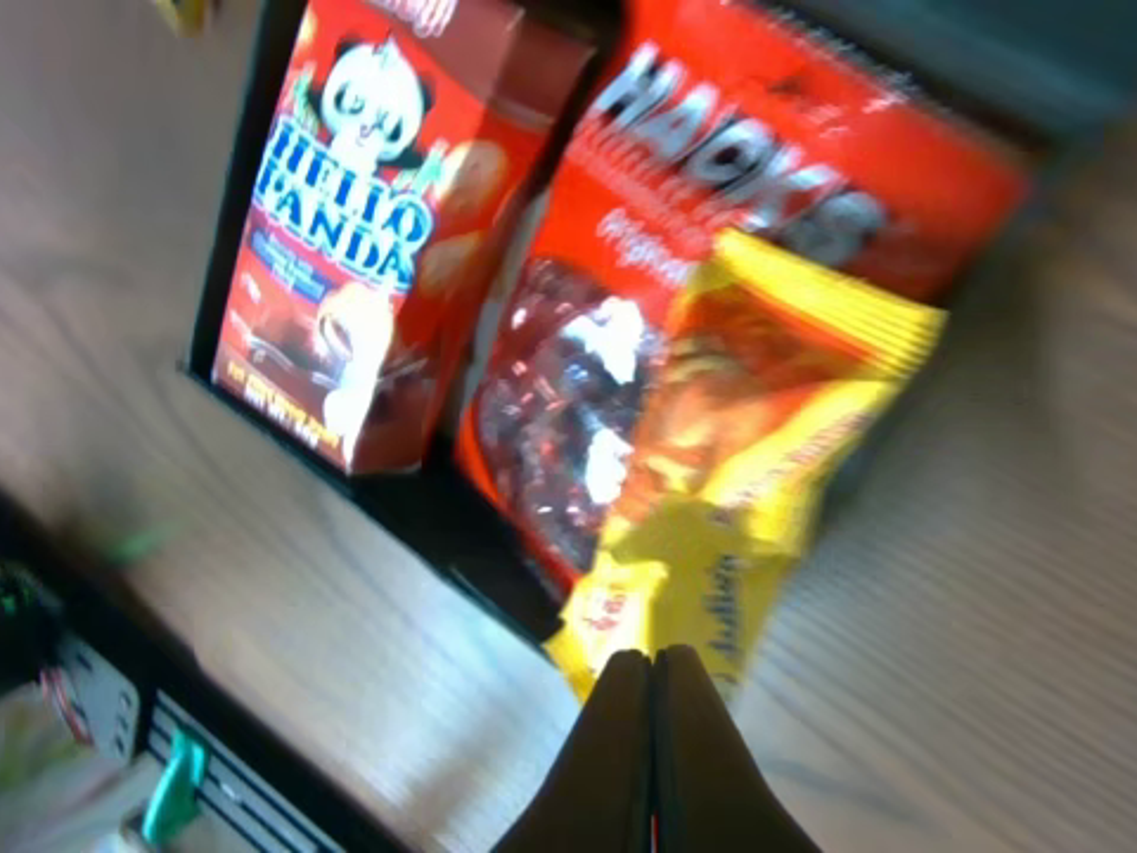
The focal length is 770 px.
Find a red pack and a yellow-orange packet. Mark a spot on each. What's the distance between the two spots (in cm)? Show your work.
Red pack: at (429, 81), depth ≈ 18.6 cm
Yellow-orange packet: at (799, 344), depth ≈ 14.4 cm
Gap in the image plane ≈ 10.6 cm
Depth gap = 18.6 − 14.4 = 4.2 cm
Total distance = √(gap in the image plane² + depth gap²) = √(10.6² + 4.2²) = 11.4 cm
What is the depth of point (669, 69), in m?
0.191
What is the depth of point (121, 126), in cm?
34.8
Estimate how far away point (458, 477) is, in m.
0.249
